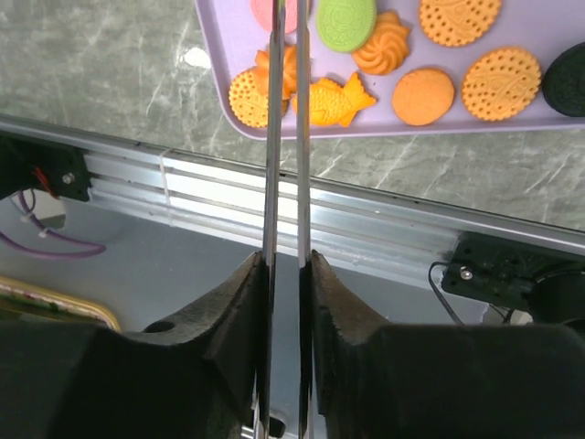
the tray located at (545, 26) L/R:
Right
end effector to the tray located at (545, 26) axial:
157 millimetres
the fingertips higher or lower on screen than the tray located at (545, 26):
Lower
